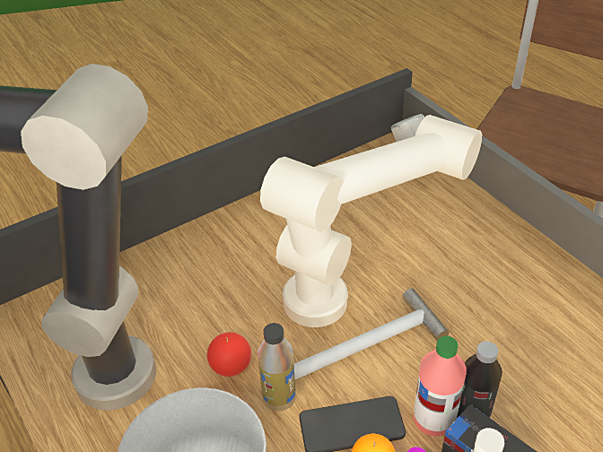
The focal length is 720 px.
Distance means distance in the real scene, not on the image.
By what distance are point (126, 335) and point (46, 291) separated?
0.990ft

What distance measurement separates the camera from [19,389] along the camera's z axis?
120.1 cm

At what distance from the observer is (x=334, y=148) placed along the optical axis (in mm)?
1609

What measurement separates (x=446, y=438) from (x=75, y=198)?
2.029 feet

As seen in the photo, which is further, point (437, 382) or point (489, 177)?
point (489, 177)

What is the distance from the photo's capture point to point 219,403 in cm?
106.9

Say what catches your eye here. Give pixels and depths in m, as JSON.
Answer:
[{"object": "bottle", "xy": [481, 379], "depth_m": 1.036}, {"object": "phone", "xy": [350, 423], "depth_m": 1.122}]

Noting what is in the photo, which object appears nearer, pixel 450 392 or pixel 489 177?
pixel 450 392

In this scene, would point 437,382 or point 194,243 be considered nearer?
point 437,382

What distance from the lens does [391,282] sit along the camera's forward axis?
134.4cm

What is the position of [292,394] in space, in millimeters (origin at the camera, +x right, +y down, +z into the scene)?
(-13, 267, 1143)

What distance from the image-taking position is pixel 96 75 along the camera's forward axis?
2.701ft

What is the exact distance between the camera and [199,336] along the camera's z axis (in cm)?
126.7

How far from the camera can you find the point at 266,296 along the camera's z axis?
4.364ft

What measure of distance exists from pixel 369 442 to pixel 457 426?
13.1 centimetres

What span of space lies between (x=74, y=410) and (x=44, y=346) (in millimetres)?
152

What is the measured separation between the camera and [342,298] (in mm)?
1275

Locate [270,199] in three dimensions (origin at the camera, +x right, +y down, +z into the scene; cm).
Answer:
(-4.6, -4.0, 108.0)
